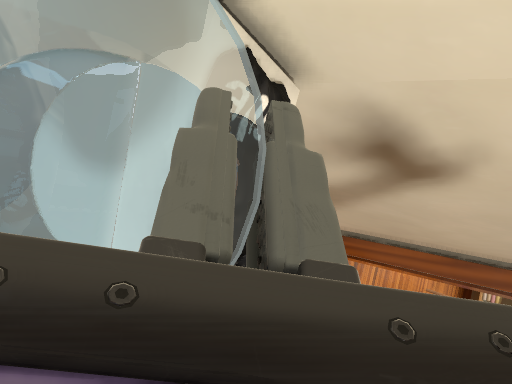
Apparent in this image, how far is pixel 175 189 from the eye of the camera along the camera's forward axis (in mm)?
95

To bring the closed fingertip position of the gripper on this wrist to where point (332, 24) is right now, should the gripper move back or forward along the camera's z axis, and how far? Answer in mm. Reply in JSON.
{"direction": "forward", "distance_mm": 281}

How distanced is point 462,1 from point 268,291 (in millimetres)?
375

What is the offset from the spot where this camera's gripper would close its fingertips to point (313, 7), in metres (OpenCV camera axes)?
(0.061, -0.158, 0.263)

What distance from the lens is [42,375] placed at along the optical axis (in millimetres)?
50

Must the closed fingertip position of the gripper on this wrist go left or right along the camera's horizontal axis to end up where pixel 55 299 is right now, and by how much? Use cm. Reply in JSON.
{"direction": "left", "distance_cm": 2.3}

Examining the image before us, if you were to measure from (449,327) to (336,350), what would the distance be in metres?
0.02

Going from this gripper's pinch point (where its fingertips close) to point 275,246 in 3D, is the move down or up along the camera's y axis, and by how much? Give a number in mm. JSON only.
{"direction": "down", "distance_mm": 34}

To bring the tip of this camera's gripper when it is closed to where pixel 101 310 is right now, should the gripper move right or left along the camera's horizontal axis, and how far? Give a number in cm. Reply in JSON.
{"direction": "left", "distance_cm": 1.7}

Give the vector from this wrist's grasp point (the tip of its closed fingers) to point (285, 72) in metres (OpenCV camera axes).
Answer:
(0.044, -0.137, 0.412)

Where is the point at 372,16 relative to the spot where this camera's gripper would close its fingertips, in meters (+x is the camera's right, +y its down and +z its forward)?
(0.115, -0.145, 0.251)

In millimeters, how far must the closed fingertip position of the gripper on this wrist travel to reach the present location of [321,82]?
438

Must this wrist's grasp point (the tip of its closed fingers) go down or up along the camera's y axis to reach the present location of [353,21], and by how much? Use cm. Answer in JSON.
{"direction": "up", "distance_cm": 14.6}

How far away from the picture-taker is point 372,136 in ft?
2.28

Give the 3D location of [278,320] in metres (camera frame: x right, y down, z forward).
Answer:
(0.003, 0.019, 0.063)

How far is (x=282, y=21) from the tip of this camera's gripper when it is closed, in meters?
0.34

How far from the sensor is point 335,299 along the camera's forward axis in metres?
0.07

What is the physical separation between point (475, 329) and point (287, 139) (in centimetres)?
7.2

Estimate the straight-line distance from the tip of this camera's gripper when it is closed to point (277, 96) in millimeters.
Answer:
333

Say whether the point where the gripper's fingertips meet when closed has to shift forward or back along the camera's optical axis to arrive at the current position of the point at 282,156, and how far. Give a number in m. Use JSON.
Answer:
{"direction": "back", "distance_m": 0.034}
